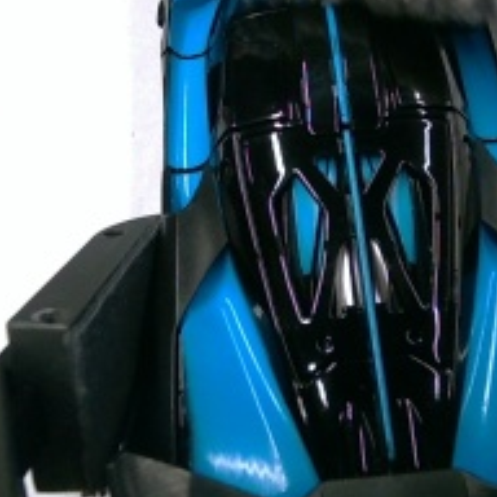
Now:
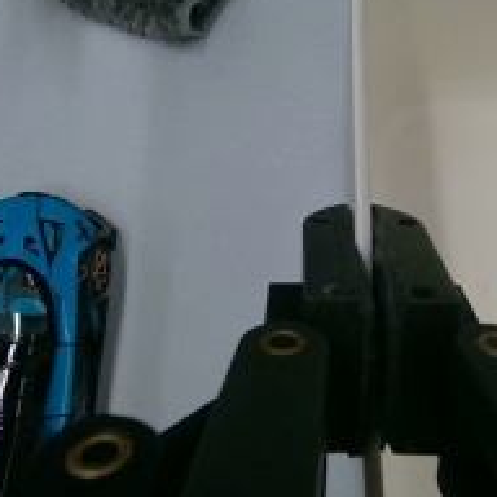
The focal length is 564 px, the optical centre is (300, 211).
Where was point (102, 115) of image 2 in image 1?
out of view
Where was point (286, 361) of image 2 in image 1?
on the gripper
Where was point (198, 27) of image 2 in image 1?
out of view
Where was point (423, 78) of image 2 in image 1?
out of view
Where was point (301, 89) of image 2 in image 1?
out of view
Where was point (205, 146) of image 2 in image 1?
out of view
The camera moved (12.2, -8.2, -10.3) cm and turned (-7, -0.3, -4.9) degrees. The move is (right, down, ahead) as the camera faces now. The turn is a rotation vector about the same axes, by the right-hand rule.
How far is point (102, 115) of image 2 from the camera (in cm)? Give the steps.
In image 1: out of view, so can't triangulate
Depth ≈ 25.5 cm
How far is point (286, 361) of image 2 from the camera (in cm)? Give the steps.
In image 1: it moves with the camera, so can't triangulate
Depth ≈ 7.0 cm
